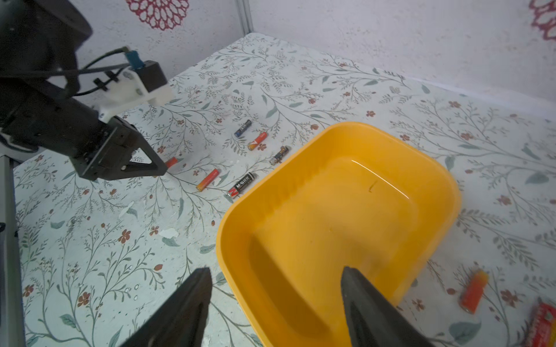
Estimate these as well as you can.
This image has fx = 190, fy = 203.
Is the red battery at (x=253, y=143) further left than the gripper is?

yes

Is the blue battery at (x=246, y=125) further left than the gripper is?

yes

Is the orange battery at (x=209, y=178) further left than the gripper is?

yes

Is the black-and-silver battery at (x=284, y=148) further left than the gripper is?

no

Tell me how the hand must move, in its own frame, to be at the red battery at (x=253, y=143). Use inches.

left by 1.7 in / down by 1.3 in / forward by 11.0 in

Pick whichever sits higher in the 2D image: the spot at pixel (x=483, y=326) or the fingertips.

the fingertips

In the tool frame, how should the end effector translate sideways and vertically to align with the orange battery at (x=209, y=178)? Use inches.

left by 4.5 in / down by 2.8 in

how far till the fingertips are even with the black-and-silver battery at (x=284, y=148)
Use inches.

10.4 in

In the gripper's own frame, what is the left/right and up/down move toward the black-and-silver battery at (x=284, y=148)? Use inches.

right by 0.5 in / down by 1.4 in

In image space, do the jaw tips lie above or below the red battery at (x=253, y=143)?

below

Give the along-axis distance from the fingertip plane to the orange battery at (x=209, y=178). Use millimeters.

224 mm

